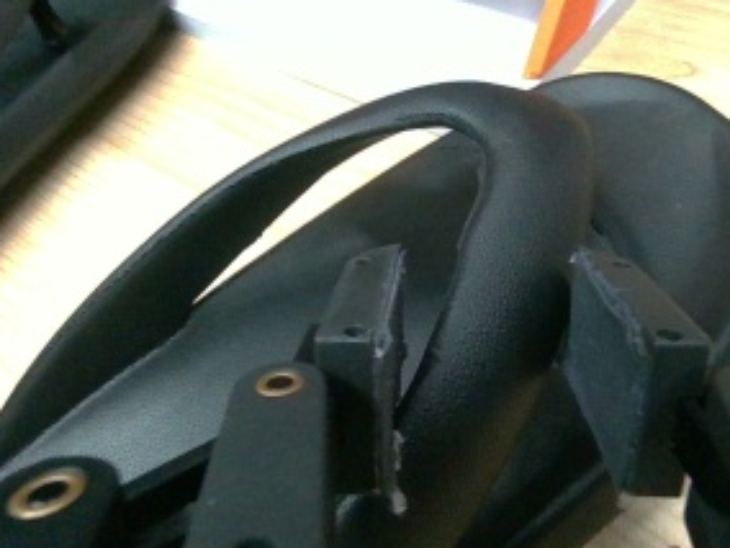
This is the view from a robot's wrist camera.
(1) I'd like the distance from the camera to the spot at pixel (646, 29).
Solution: 22.0 centimetres.
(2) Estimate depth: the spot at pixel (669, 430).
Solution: 6.8 centimetres.
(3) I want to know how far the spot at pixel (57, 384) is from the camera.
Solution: 16.6 centimetres.
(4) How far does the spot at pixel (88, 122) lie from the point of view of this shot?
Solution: 26.0 centimetres.
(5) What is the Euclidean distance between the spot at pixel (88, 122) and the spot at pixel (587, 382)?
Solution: 24.9 centimetres.
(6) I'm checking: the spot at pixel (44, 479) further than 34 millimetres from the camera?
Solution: Yes.
